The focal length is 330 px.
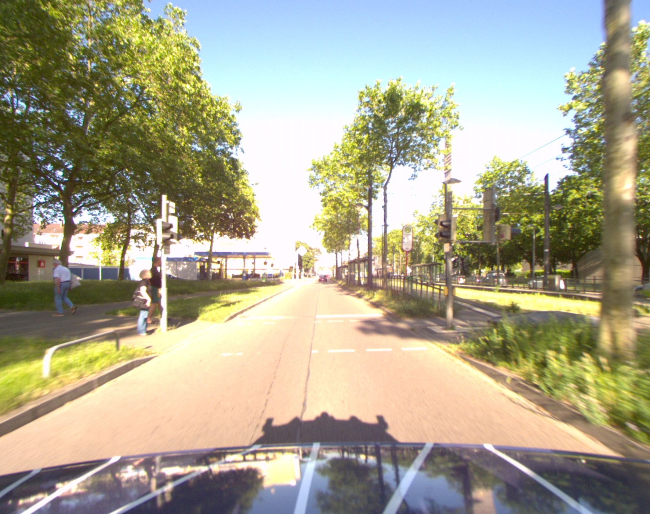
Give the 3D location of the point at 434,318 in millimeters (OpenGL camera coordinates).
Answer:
(3552, -2019, -10915)

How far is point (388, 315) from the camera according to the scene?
11979 millimetres

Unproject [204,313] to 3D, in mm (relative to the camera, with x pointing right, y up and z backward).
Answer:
(-4364, -2062, -11871)

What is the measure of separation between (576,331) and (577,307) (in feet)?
36.3

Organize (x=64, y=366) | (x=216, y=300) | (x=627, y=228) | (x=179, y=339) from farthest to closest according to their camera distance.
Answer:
1. (x=216, y=300)
2. (x=179, y=339)
3. (x=64, y=366)
4. (x=627, y=228)

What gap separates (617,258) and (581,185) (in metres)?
42.0

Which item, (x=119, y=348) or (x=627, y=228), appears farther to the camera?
(x=119, y=348)

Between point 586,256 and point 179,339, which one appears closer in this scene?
point 179,339

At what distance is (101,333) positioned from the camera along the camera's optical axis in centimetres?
826

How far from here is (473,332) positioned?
29.0ft

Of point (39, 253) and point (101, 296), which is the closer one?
point (101, 296)

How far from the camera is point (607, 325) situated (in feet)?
12.7

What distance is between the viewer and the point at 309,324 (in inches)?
426

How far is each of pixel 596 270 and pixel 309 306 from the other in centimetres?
4964

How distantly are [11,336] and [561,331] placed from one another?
37.3 ft

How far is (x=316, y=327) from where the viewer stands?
10238mm

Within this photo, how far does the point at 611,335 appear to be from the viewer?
3803 millimetres

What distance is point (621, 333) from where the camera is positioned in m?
3.72

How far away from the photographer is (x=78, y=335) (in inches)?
311

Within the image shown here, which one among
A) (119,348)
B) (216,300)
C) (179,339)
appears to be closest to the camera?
(119,348)

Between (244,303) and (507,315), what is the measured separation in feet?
36.1

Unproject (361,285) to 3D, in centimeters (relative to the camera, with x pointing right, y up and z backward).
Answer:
(318, -252, -2937)

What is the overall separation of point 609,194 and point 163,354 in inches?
311
